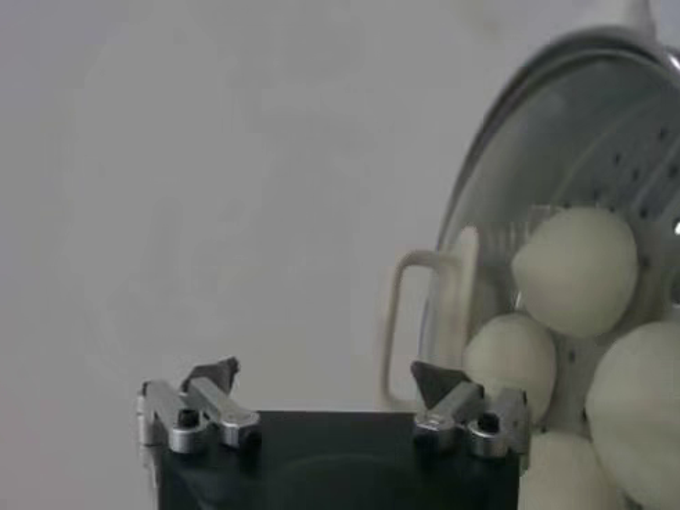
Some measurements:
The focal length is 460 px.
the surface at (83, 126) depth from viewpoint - 597 mm
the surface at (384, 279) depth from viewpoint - 582 mm
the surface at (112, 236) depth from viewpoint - 582 mm
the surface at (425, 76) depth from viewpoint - 626 mm
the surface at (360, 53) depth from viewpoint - 628 mm
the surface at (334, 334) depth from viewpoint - 564 mm
